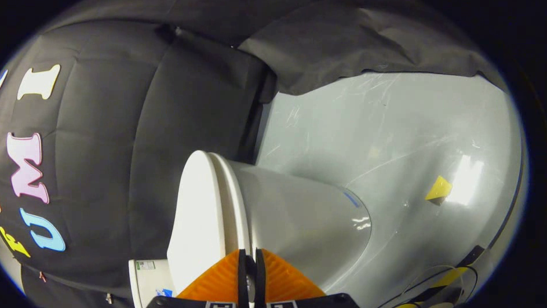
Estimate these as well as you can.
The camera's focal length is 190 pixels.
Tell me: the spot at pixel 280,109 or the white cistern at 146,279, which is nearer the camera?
The white cistern at 146,279

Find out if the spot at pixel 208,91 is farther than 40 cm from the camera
Yes

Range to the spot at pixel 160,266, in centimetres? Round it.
Around 40 cm

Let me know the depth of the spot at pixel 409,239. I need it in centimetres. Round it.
Around 33 cm

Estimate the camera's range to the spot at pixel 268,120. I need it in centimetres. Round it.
Around 96 cm

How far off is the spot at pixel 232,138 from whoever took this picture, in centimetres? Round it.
Around 83 cm

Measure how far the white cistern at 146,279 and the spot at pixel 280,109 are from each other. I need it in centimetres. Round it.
Around 94 cm

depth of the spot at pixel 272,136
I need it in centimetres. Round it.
Around 89 cm

